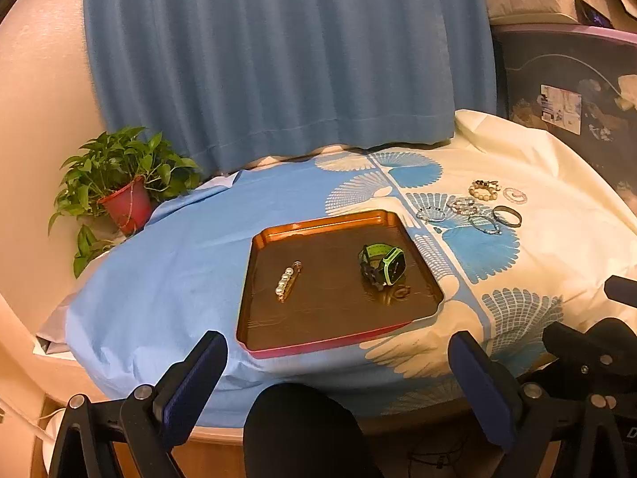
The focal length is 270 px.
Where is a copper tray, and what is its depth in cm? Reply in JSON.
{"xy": [268, 309], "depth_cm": 34.6}
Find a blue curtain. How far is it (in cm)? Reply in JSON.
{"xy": [286, 51], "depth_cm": 58.4}
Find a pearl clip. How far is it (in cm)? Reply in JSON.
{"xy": [287, 281], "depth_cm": 37.7}
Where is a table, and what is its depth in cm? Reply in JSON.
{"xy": [213, 242], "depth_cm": 49.9}
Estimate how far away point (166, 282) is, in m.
0.417
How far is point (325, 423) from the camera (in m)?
0.234
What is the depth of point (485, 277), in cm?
33.3
